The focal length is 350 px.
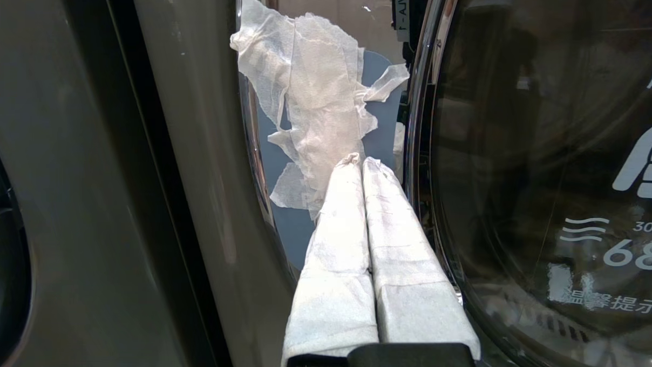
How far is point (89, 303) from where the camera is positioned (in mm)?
276

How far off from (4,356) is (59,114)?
224mm

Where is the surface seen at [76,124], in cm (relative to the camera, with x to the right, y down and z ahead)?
(-15.8, -3.7, 22.6)

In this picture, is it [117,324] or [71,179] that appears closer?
[71,179]

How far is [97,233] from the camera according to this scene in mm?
258

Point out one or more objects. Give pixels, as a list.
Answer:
- torn white tissue [317,102]

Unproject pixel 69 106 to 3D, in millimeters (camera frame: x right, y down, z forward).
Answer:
(-157, -47, 220)

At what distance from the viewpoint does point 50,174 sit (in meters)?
0.24

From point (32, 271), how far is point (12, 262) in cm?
1.4

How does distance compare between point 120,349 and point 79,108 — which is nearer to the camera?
point 79,108

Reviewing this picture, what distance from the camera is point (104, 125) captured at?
0.752 feet

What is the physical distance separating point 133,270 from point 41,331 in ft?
0.32

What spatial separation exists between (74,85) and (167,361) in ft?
0.77

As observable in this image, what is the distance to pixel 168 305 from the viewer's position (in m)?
0.29

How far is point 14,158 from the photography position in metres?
0.23

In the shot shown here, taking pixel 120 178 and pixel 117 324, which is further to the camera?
pixel 117 324

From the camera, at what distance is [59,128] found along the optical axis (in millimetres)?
226

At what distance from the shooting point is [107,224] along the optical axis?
25.6 centimetres
